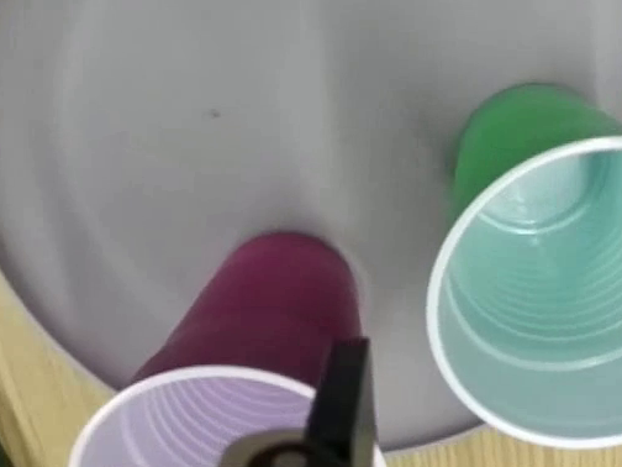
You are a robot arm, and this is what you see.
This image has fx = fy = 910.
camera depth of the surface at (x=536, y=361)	0.273 metres.
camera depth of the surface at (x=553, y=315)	0.299 metres.
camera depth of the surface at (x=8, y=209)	0.366 metres.
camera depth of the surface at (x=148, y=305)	0.379 metres.
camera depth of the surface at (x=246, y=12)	0.331 metres.
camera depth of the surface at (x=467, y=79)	0.331 metres.
